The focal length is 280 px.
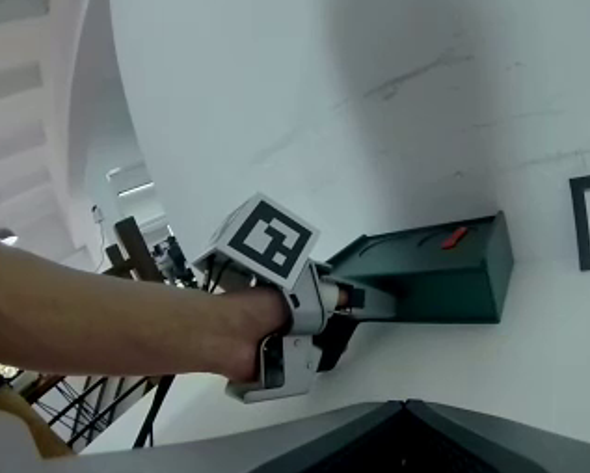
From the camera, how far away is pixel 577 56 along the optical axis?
6.89 inches

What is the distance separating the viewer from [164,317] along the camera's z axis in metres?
0.200

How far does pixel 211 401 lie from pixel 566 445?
43.9cm

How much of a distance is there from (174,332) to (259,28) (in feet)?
1.698

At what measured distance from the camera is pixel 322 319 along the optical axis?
0.220 metres

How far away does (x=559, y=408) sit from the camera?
0.112 m

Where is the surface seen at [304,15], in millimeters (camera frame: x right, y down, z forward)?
(-12, -349, 409)

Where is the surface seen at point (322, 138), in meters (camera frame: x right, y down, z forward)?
(0.040, -0.162, 0.467)

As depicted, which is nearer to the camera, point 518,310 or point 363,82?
point 518,310

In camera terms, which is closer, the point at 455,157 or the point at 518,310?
the point at 518,310

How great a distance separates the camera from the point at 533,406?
12.8 cm

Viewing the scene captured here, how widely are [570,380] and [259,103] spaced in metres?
0.615

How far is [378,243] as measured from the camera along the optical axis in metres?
0.424

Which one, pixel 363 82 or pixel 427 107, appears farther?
pixel 363 82

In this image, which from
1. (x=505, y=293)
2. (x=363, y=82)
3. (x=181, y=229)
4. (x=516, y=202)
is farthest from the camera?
(x=181, y=229)

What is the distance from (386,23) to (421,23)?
5.1cm

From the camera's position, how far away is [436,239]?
0.337 meters

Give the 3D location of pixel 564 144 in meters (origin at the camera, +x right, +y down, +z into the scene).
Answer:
(0.290, -0.120, 0.214)

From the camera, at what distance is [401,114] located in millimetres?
356

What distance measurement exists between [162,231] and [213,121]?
233.03 inches

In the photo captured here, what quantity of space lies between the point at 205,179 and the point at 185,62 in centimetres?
29.5

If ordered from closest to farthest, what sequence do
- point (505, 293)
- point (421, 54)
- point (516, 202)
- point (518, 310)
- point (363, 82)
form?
1. point (518, 310)
2. point (505, 293)
3. point (516, 202)
4. point (421, 54)
5. point (363, 82)

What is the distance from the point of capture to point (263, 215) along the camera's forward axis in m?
0.238
